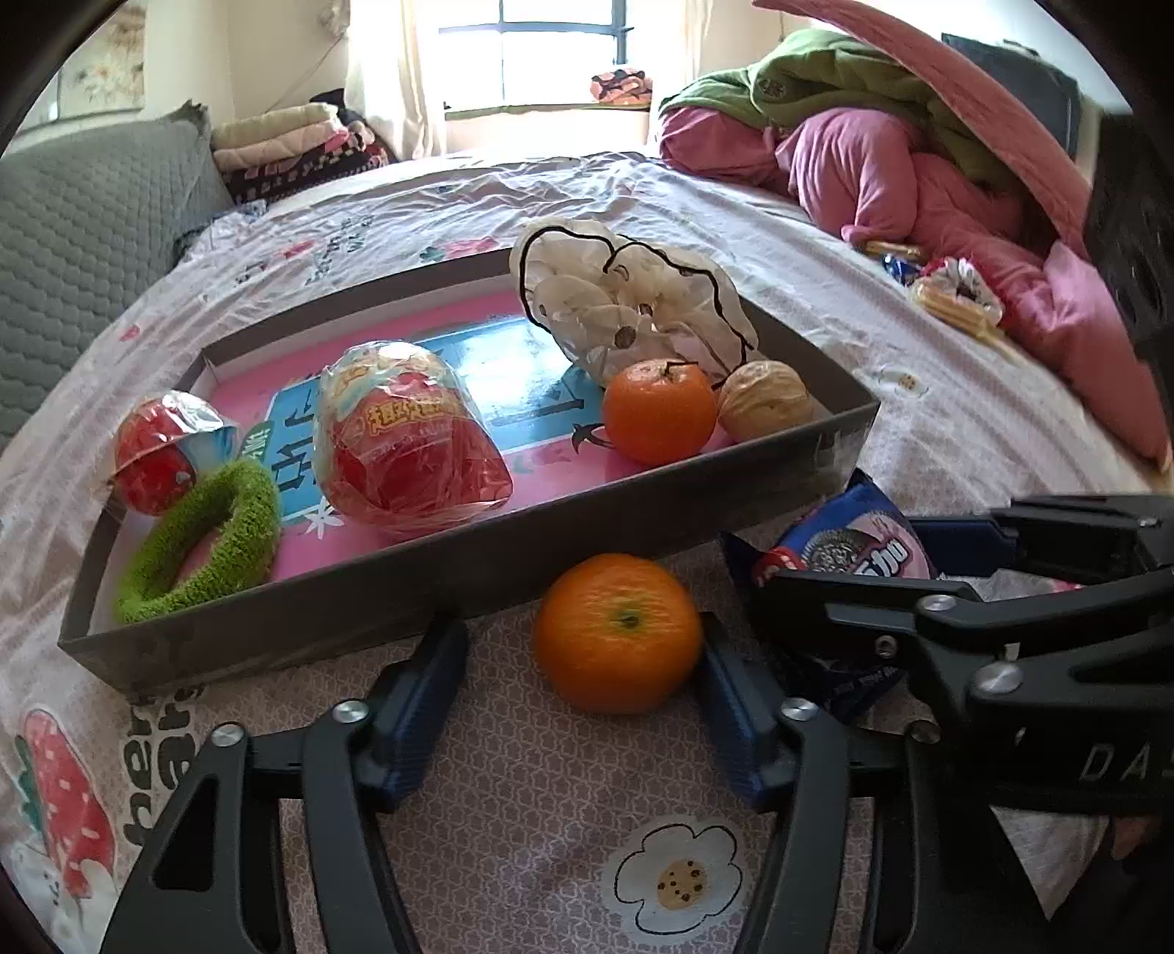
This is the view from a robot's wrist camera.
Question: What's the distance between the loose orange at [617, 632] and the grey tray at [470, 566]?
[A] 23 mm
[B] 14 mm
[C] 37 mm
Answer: C

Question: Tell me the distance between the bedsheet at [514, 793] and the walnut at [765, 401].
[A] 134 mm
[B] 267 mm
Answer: A

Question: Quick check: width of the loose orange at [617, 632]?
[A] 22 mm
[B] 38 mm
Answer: B

